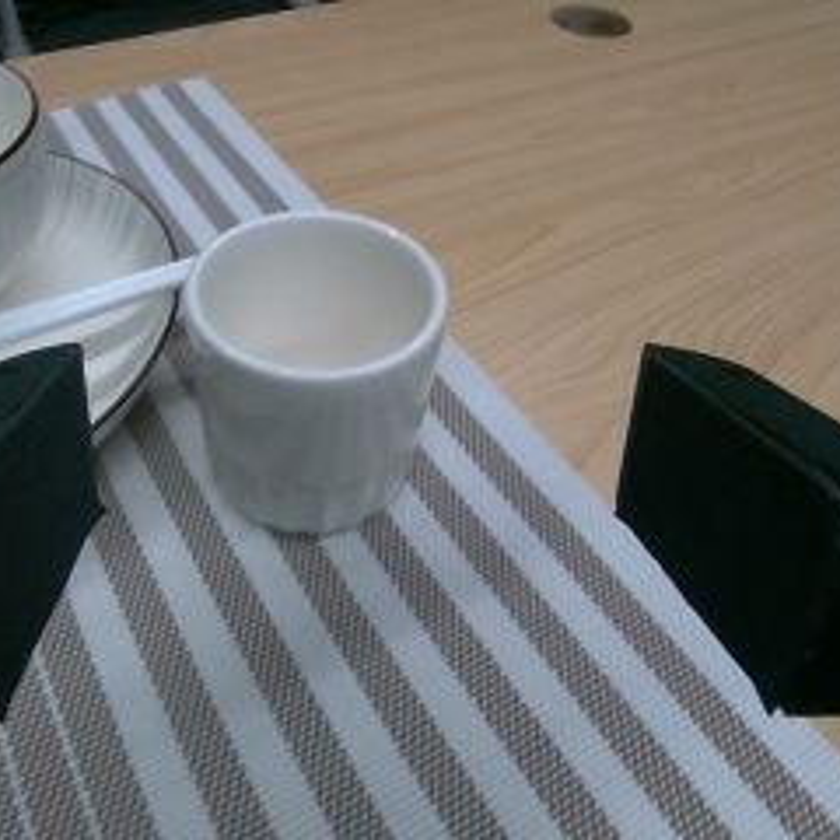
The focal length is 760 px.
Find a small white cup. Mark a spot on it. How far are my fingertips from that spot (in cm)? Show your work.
Where the fingertips would meet: at (348, 387), depth ≈ 10.8 cm
Small white cup: at (316, 292), depth ≈ 22.1 cm
Ahead = object depth - fingertip depth = 22.1 - 10.8 = 11.3 cm
Right of the fingertips ≈ -0.4 cm
Down from the fingertips ≈ -3.3 cm
Straight-line distance = sqrt(ahead^2 + right^2 + down^2) = sqrt(11.3^2 + (-0.4)^2 + (-3.3)^2) = 11.8 cm
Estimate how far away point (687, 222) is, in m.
0.328
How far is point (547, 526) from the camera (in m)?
0.223
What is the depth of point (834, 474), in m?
0.074
